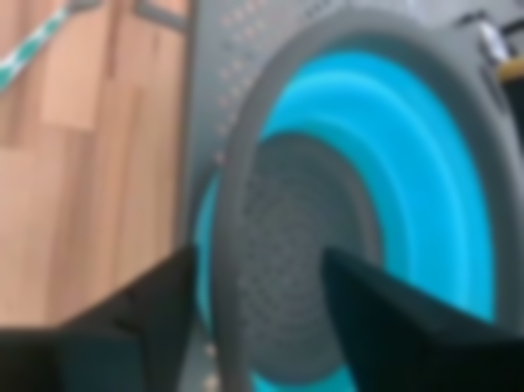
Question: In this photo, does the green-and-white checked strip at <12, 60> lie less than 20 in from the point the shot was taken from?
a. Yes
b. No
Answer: a.

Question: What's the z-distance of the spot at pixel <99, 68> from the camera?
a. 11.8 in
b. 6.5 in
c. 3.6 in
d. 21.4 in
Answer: a.

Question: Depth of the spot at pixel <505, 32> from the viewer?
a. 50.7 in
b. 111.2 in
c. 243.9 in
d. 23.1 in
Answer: b.

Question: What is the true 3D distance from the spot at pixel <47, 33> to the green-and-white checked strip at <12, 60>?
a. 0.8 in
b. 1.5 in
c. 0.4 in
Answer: b.

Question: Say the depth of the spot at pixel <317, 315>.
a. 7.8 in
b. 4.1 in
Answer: a.

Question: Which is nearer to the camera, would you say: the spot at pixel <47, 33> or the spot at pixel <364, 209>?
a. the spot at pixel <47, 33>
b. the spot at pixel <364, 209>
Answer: b.

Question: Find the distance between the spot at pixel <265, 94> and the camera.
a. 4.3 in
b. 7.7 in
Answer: a.

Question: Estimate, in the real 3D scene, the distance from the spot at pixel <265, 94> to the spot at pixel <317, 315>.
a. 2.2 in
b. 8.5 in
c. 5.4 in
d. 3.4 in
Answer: c.

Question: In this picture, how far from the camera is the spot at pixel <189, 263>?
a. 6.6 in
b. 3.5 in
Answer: b.

